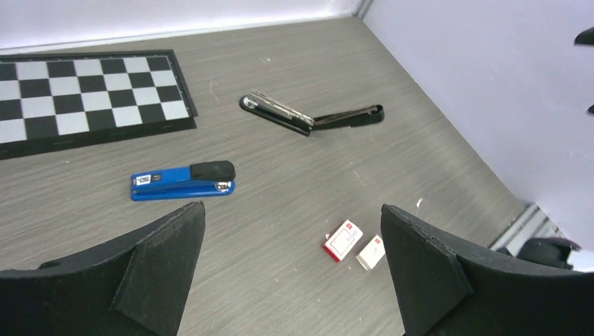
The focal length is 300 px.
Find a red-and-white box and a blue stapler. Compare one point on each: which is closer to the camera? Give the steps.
Red-and-white box: pixel (339, 245), depth ≈ 49.6 cm
Blue stapler: pixel (201, 180), depth ≈ 43.9 cm
Comparison: 43.9 < 49.6
Closer to the camera: blue stapler
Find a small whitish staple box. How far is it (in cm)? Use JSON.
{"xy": [372, 253], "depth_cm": 50.8}
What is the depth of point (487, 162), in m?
0.77
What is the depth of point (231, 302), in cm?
41.8
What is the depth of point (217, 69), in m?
0.62
